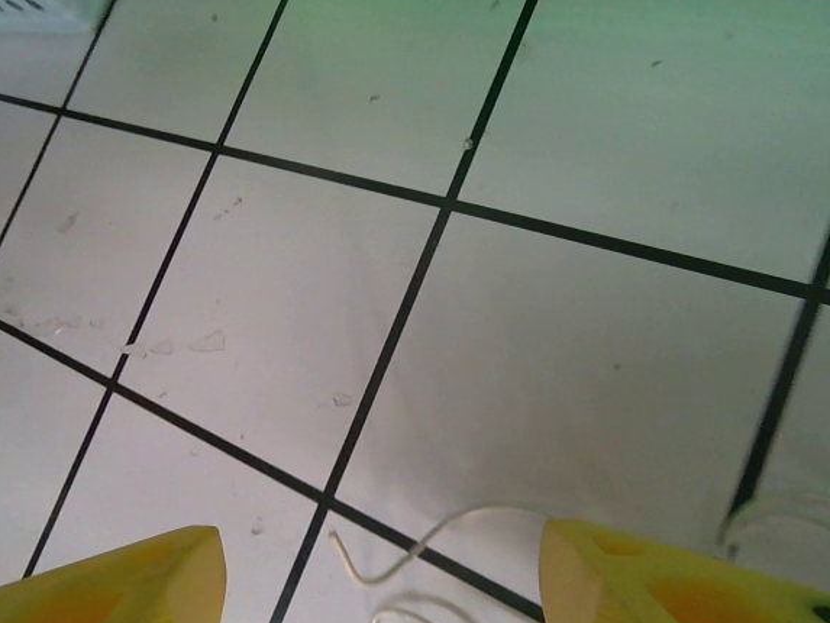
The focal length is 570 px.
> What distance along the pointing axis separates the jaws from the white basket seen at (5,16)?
It's 9.8 in.
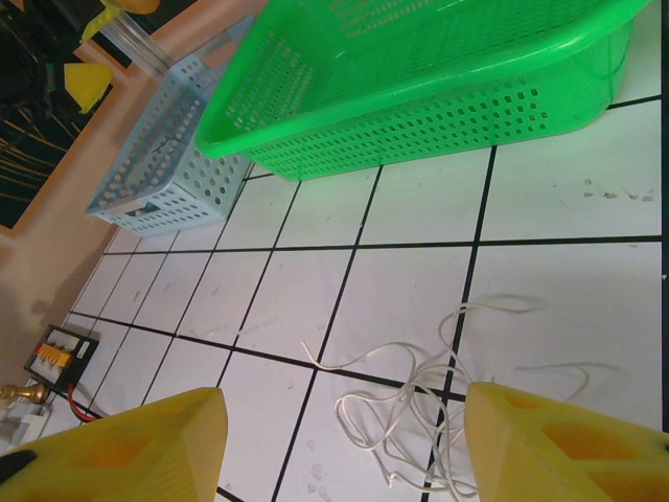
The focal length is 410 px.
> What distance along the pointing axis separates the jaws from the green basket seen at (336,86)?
It's 17.6 in.
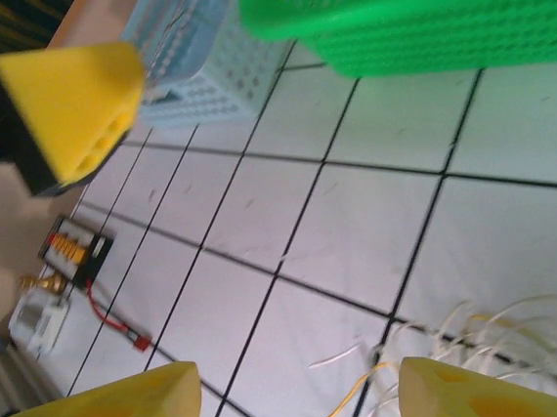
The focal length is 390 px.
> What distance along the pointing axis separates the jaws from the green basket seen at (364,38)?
It's 8.7 in.
